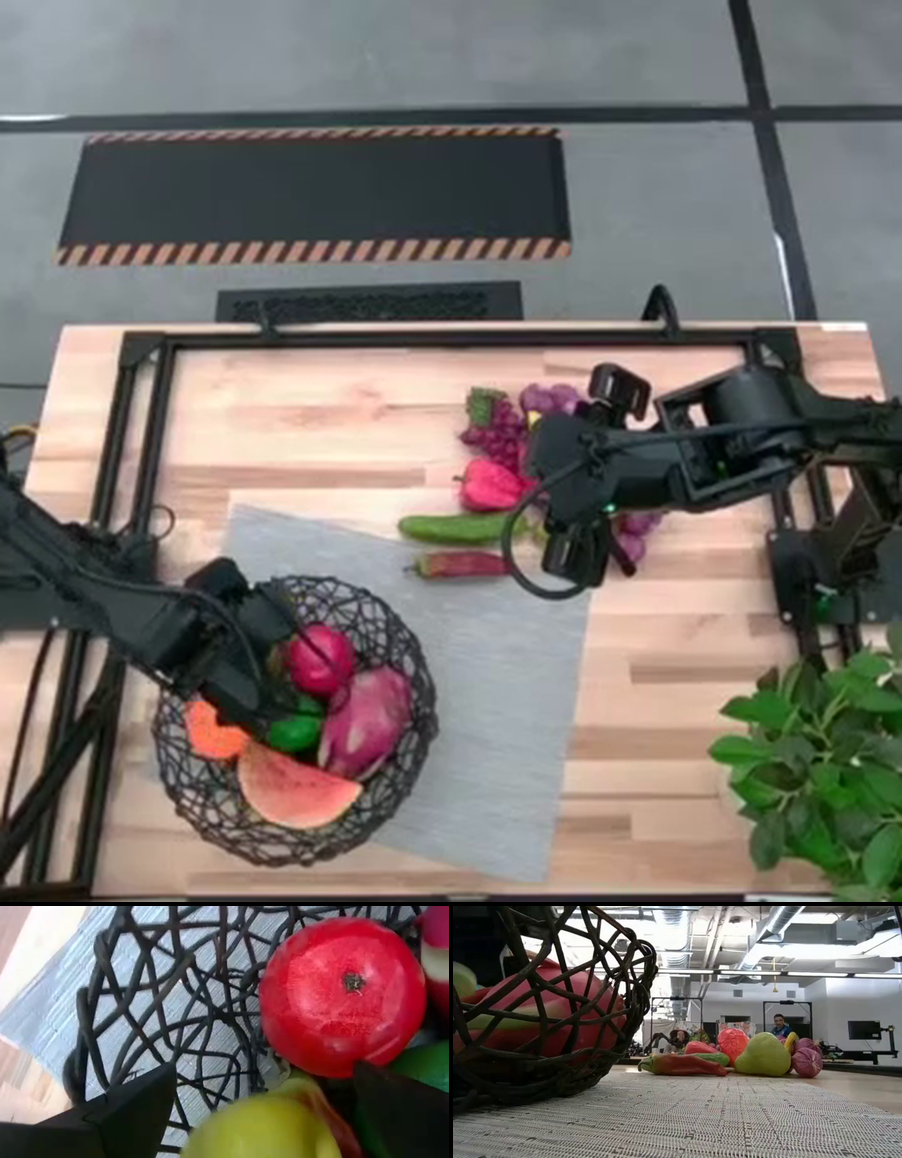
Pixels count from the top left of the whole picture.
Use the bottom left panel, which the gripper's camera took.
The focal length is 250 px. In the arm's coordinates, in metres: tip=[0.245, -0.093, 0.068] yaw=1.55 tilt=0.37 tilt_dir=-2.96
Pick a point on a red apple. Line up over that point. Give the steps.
Red apple: pixel (341, 996)
Spot straight below the gripper: (264, 1057)
Error right in the image ≈ 0.031 m
Error up in the image ≈ 0.033 m
Image right, in the arm's axes = (cos(yaw), sin(yaw)) = (cos(1.55), sin(1.55)) = (0.021, 1.000)
Image up, in the arm's axes = (-sin(yaw), cos(yaw)) = (-1.000, 0.021)
Move = error right · image right + error up · image up = 0.031 · (0.021, 1.000) + 0.033 · (-1.000, 0.021) = (-0.032, 0.032) m
Target = tip + move = (0.245, -0.093) + (-0.032, 0.032) = (0.213, -0.061) m
Length of the move = √((-0.032)² + 0.032²) = 0.045 m
Lined up to begin with (within 0.02 m)? 0.045 ≥ 0.02, so no
